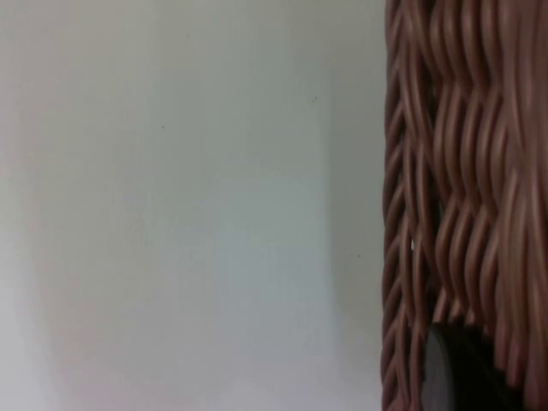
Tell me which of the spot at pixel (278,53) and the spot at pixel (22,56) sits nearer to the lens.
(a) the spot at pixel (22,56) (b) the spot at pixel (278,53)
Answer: a
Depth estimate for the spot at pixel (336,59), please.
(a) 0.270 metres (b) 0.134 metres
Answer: a
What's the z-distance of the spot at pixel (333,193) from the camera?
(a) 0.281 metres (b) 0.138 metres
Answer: a
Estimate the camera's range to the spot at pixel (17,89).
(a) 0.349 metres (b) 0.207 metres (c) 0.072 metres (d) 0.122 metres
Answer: b
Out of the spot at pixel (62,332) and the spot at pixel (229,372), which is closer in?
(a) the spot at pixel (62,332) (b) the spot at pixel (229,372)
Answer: a
